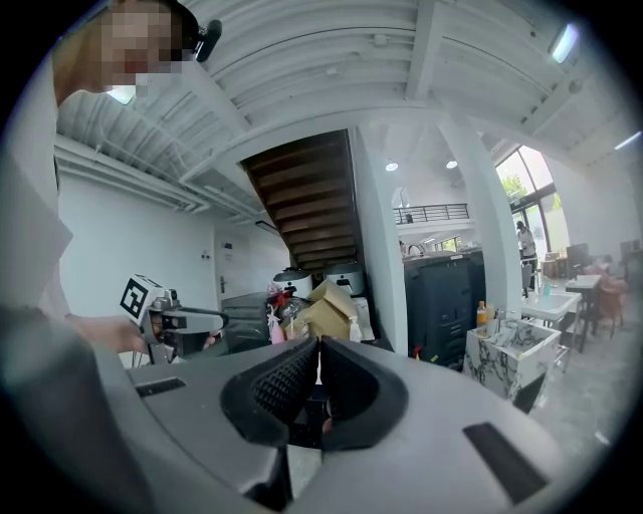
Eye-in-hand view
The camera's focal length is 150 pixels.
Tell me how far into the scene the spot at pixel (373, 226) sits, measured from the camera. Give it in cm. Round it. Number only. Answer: 156
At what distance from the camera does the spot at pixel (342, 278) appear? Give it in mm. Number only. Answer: 1901
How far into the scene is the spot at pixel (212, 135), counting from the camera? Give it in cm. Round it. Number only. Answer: 118
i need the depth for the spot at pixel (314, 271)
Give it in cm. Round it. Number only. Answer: 312
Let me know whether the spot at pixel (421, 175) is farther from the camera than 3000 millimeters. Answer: Yes.
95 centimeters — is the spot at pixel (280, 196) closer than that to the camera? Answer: No.
